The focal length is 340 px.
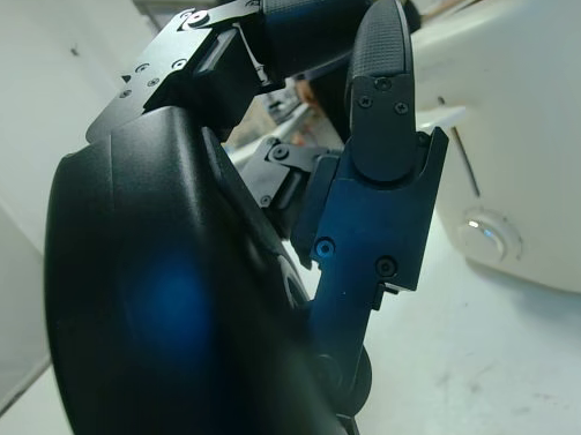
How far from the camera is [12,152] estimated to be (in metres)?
1.614

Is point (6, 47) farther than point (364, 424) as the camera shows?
Yes

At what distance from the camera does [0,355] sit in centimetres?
134.5

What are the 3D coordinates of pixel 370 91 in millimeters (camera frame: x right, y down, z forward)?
(14, -23, 60)

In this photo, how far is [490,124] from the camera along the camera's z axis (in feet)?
0.541

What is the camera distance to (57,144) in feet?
5.873

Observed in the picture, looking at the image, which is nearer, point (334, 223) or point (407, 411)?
point (334, 223)

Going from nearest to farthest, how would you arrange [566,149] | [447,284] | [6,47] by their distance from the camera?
[566,149], [447,284], [6,47]

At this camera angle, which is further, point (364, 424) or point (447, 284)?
point (447, 284)

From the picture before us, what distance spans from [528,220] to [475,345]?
0.083m

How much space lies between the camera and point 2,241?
4.782 ft

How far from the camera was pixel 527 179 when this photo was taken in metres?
0.168

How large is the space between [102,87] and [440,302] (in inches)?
94.34

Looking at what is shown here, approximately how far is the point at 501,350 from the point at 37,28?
2.516 metres

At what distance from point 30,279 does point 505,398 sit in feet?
5.873

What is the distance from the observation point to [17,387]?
1363mm

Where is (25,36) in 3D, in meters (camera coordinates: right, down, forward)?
(-1.395, -0.958, 1.812)

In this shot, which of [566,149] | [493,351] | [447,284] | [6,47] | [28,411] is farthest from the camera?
[6,47]

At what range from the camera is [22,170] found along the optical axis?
5.350 ft

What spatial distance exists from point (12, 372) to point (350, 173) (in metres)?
1.776

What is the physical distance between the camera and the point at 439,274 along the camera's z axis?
0.272 m

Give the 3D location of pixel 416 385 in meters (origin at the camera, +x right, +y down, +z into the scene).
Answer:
(0.076, 0.102, 0.209)

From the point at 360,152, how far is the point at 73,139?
7.180 feet
